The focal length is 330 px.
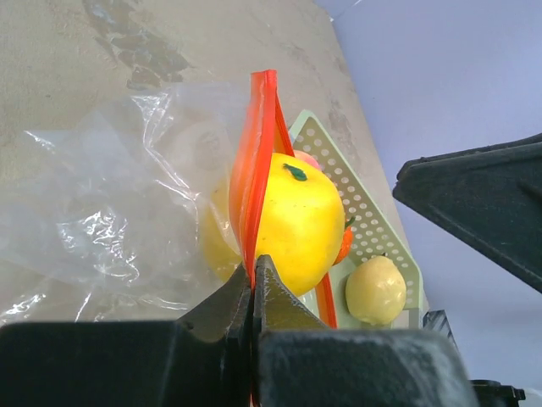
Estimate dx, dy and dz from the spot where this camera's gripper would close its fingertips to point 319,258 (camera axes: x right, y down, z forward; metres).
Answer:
(0.030, 0.000, 0.011)

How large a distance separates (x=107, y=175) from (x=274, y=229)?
0.553ft

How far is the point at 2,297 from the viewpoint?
0.612 ft

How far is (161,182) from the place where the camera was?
283mm

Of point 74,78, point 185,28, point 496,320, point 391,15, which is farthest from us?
point 391,15

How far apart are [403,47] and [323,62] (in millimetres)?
207

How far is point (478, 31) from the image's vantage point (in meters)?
0.632

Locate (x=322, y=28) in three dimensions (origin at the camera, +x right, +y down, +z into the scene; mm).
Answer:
(102, -385, 708)

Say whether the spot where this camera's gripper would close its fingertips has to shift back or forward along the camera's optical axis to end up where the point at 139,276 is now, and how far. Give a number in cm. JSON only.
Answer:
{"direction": "forward", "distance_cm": 9.3}

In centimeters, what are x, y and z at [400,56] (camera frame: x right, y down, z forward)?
(27.8, -33.1, 72.2)

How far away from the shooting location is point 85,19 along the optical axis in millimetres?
280

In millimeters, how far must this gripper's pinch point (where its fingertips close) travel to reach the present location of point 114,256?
139

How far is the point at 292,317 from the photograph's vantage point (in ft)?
0.262

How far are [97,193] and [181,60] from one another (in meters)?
0.188

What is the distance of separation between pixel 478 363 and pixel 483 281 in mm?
177

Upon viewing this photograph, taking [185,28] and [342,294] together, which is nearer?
[185,28]

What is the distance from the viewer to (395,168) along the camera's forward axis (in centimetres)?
74.8

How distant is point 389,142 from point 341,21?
0.325 meters

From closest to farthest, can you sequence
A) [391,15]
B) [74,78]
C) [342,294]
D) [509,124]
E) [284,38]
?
[74,78]
[342,294]
[284,38]
[509,124]
[391,15]

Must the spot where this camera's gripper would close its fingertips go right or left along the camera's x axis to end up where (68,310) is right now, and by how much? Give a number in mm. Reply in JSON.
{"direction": "left", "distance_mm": 124}

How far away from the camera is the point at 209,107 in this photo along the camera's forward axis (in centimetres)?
36.3

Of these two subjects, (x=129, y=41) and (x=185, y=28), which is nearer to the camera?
(x=129, y=41)

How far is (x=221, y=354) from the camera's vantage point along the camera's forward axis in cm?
4.6

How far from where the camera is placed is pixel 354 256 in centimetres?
46.5

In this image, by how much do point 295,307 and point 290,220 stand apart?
6.7 cm

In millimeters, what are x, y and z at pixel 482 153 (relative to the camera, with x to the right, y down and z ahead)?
(65, -17, 103)
